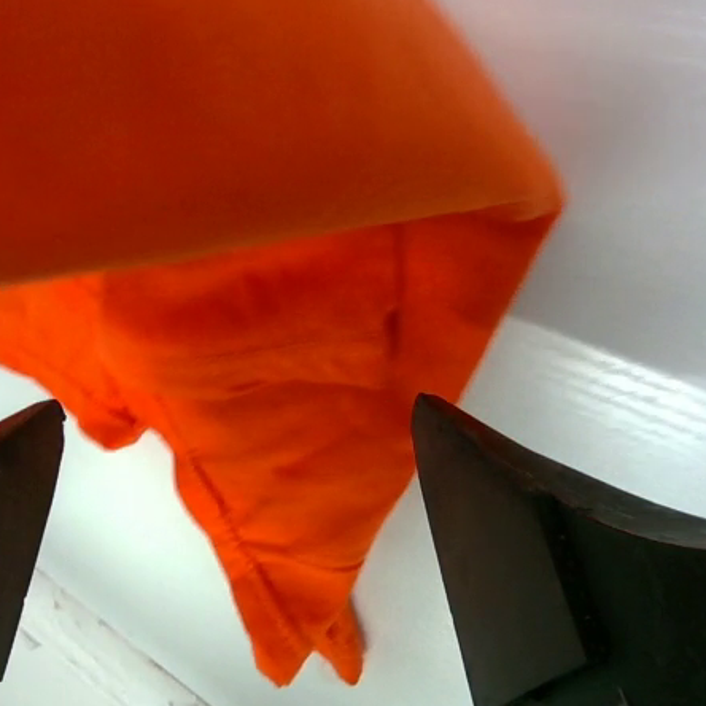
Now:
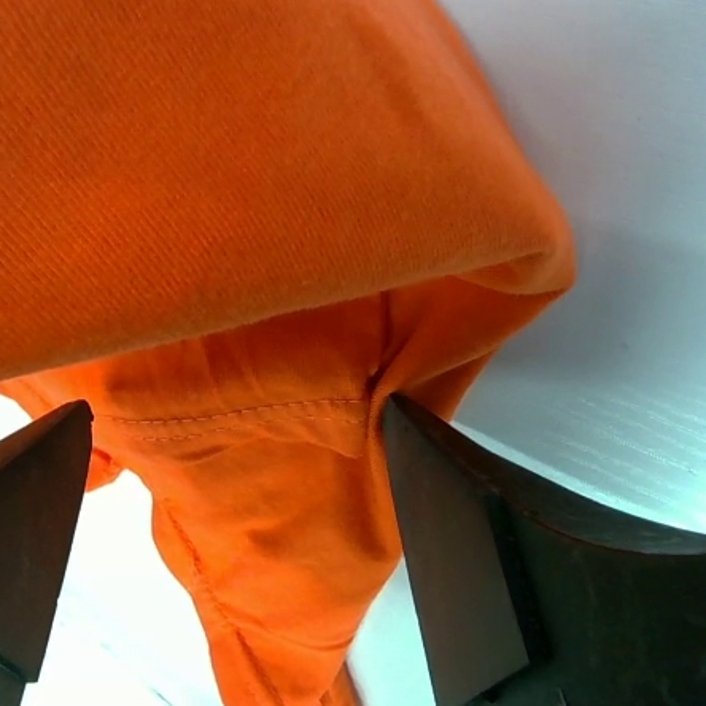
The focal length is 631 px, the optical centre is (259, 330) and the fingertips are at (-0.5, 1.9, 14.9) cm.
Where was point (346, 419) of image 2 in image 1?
[369, 353]
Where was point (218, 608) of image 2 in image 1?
[241, 546]
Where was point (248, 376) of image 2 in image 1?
[283, 316]
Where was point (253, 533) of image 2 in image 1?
[277, 467]
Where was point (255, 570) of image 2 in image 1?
[278, 502]
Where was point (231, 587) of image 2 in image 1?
[255, 521]
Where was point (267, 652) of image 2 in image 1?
[288, 583]
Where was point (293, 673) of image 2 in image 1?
[310, 601]
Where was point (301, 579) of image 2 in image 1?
[321, 504]
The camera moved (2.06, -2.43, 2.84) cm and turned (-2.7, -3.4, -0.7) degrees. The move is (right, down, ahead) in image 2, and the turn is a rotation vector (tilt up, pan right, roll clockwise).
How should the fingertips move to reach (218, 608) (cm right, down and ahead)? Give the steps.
Same point in image 1: (241, 546)
Lens distortion: small
Corrected for the turn = (241, 546) rotated by (2.7, 3.4, 0.7) degrees = (276, 513)
Parallax in y = 513 - 608 = -95 px
Pixels from centre = 513 - 330 = 183 px
Depth = (focal length × move down - pixels from centre × move ahead) / parallax = (631 × (-2.43) - 183 × 2.84) / (-95) = (-1533.33 - 519.72) / (-95) = -2053.05 / (-95) = 21.6 cm
Right of the camera = (x - centre x) × depth / focal length = (218 - 259) × 21.6 / 631 = -1.4 cm
Down from the camera = (y - centre y) × depth / focal length = (608 - 330) × 21.6 / 631 = 9.5 cm
Offset = (right, down, depth) - fingertips = (-1.4, 9.5, 21.6) - (-0.5, 1.9, 14.9) = (-0.9, 7.6, 6.7) cm
Is that point where the fingertips would close? no
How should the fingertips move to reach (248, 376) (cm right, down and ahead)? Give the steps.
Same point in image 1: (283, 316)
Lens distortion: small
Corrected for the turn = (283, 316) rotated by (2.7, 3.4, 0.7) degrees = (321, 287)
Parallax in y = 287 - 376 = -89 px
Pixels from centre = 287 - 330 = -43 px
Depth = (focal length × move down - pixels from centre × move ahead) / parallax = (631 × (-2.43) - (-43) × 2.84) / (-89) = (-1533.33 - (-122.12)) / (-89) = -1411.21 / (-89) = 15.9 cm
Right of the camera = (x - centre x) × depth / focal length = (248 - 259) × 15.9 / 631 = -0.3 cm
Down from the camera = (y - centre y) × depth / focal length = (376 - 330) × 15.9 / 631 = 1.2 cm
Offset = (right, down, depth) - fingertips = (-0.3, 1.2, 15.9) - (-0.5, 1.9, 14.9) = (0.2, -0.7, 1.0) cm
Is that point where the fingertips would close? maybe
